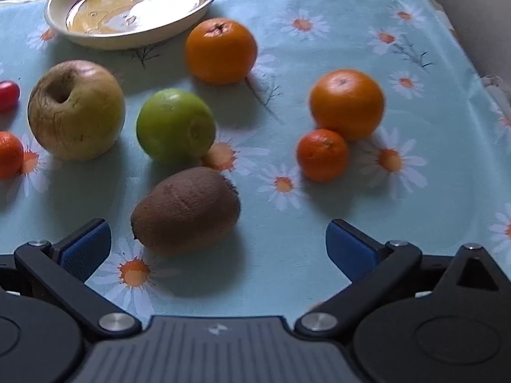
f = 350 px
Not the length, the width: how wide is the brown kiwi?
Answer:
0.064 m
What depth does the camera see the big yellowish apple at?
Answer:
0.207 m
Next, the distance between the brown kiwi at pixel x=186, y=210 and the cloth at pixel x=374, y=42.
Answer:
0.280 m
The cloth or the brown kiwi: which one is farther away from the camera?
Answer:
the cloth
